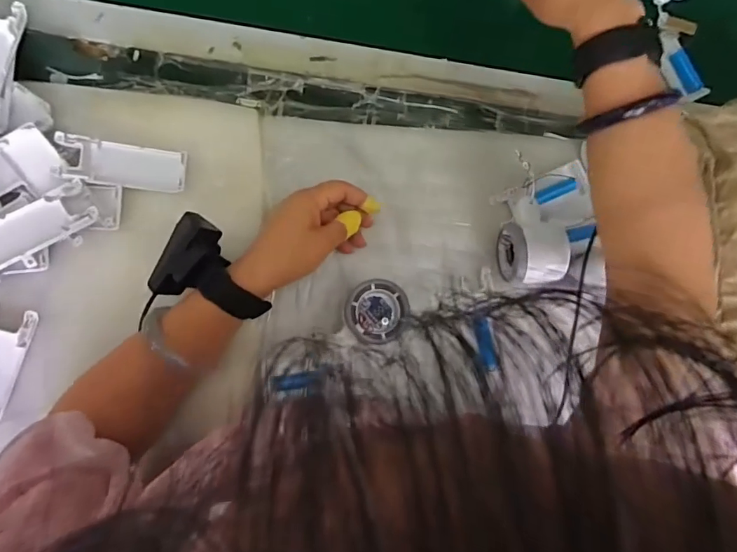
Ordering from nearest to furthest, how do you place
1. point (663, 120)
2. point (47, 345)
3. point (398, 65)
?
point (663, 120)
point (47, 345)
point (398, 65)

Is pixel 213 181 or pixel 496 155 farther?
pixel 496 155

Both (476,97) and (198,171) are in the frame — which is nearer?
(198,171)

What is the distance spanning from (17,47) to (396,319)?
0.419 metres

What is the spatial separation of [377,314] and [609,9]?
0.953ft

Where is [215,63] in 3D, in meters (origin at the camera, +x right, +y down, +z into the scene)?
(-0.153, -0.212, 0.464)

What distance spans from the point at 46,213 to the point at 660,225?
0.481 m

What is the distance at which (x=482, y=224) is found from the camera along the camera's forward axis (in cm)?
48.3

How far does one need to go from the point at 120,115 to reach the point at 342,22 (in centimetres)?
50.7

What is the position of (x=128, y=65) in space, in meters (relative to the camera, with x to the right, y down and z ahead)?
(-0.232, -0.204, 0.451)

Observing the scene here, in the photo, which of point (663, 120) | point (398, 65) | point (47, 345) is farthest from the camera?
point (398, 65)

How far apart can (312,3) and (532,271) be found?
612 mm

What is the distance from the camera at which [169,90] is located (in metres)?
0.448

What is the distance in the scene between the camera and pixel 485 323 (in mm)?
465

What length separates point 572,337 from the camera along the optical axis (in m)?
0.424

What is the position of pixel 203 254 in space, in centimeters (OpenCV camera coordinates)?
(-13.8, -1.8, 38.8)

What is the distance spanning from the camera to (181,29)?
1.505ft

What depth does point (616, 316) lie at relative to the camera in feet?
1.161

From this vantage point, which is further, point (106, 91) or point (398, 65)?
point (398, 65)

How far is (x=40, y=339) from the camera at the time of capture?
42.7 cm

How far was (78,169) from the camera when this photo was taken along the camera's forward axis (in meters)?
0.406

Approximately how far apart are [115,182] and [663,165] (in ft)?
1.447

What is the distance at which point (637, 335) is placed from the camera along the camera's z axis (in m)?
0.339
